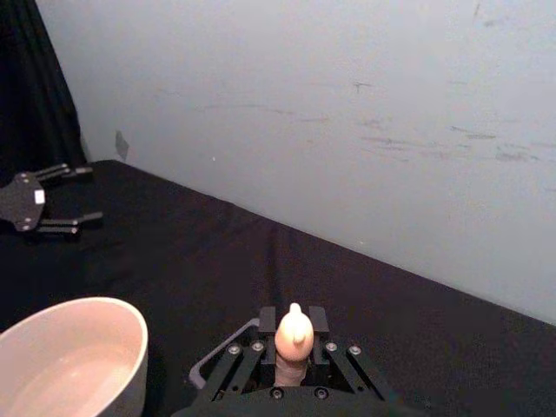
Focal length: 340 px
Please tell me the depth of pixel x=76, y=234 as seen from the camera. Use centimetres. The depth is 34.7 centimeters.
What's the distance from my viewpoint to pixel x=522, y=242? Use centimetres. Looks like 33.7 centimeters.
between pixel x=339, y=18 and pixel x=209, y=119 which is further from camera Looks like pixel x=209, y=119.
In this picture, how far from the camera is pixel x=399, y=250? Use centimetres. Close to 43.3 centimeters.
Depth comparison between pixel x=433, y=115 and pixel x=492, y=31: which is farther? Farther: pixel x=433, y=115
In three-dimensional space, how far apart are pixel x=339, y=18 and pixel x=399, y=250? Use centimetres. About 28.0 centimeters.
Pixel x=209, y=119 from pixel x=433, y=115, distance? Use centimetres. roughly 35.3 centimeters
